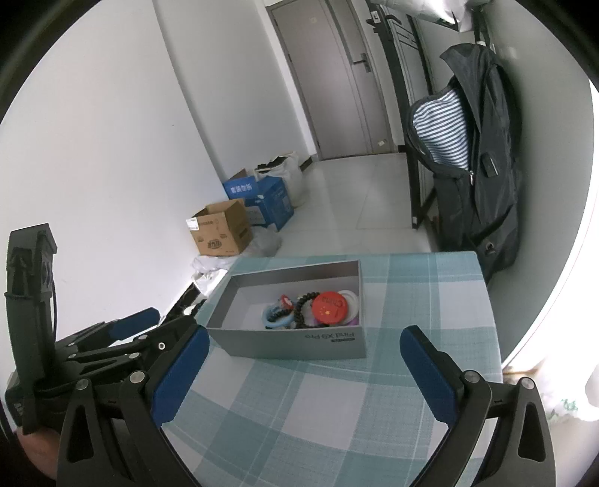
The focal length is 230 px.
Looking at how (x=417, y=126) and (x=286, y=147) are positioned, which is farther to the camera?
(x=286, y=147)

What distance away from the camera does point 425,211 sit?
41.55 inches

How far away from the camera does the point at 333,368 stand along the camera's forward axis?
232mm

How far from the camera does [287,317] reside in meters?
0.284

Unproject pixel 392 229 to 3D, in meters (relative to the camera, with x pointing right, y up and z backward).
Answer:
(0.433, 0.150, -1.096)

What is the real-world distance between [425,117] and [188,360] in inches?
15.71

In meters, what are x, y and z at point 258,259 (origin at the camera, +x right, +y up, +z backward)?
(-0.094, 0.002, -0.448)

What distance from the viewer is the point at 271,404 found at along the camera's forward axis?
8.43 inches

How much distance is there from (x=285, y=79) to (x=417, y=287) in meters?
2.483

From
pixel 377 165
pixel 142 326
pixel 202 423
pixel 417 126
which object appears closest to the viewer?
pixel 142 326

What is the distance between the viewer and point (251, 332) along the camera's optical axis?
0.744 ft

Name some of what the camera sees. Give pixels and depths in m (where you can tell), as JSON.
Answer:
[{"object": "grey cardboard box", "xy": [300, 343], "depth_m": 0.225}, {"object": "black backpack", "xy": [475, 157], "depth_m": 0.267}, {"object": "light blue ring", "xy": [275, 318]}, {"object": "red round badge", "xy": [329, 307], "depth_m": 0.267}]

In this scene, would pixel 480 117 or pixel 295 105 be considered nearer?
pixel 480 117

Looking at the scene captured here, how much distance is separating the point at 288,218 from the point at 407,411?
1.389 metres

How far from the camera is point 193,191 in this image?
3.630 ft

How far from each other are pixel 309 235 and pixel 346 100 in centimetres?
162.4

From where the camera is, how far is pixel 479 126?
8.99 inches

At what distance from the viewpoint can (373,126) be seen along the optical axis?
197.1 centimetres
